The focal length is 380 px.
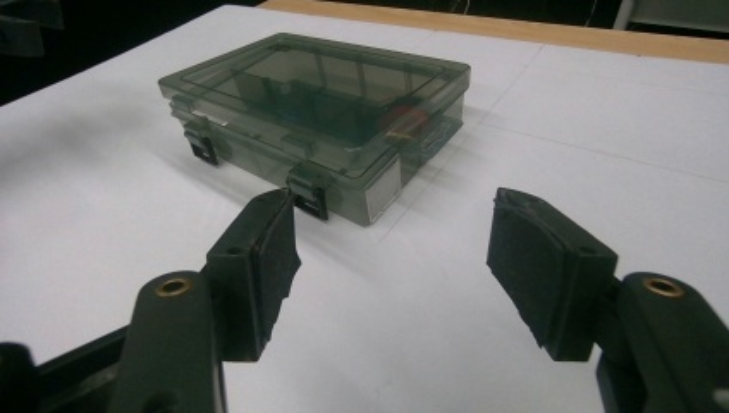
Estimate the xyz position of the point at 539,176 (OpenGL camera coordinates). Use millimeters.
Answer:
(113, 19, -240)

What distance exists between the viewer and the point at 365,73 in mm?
317

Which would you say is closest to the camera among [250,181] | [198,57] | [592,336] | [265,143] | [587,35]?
[592,336]

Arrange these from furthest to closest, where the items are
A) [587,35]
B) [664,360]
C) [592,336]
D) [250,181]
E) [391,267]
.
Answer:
[587,35], [250,181], [391,267], [592,336], [664,360]

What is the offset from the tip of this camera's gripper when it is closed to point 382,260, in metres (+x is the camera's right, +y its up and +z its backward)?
(0.002, -0.024, -0.098)

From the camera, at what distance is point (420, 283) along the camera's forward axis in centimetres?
19.7

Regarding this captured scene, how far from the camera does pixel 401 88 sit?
0.30m

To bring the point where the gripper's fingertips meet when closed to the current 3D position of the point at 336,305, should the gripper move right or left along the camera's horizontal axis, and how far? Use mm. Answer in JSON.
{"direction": "left", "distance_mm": 23}

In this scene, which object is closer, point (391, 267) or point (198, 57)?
point (391, 267)

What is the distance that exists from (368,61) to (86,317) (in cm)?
26.2

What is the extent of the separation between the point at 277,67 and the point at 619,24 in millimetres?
1508

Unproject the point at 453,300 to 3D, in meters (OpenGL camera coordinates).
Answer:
(0.045, -0.047, -0.188)

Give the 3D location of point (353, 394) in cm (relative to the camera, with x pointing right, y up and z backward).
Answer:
(-0.5, -8.2, -16.3)

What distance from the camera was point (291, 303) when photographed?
7.84 inches

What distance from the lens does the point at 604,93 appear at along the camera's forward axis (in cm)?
29.3

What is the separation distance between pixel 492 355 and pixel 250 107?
0.20m

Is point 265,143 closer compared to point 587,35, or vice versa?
point 265,143

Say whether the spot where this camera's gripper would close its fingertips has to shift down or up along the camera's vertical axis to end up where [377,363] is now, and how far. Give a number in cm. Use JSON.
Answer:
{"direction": "down", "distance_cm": 6.6}

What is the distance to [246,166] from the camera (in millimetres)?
279

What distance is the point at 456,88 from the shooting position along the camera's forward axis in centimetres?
24.9

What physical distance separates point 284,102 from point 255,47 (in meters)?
0.07

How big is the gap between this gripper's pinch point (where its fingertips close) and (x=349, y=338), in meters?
0.09

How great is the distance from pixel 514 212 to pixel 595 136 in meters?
0.22

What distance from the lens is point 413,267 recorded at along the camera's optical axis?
205mm

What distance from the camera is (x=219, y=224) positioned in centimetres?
24.9

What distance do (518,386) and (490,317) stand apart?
0.03m

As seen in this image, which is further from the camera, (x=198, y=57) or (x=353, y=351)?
(x=198, y=57)
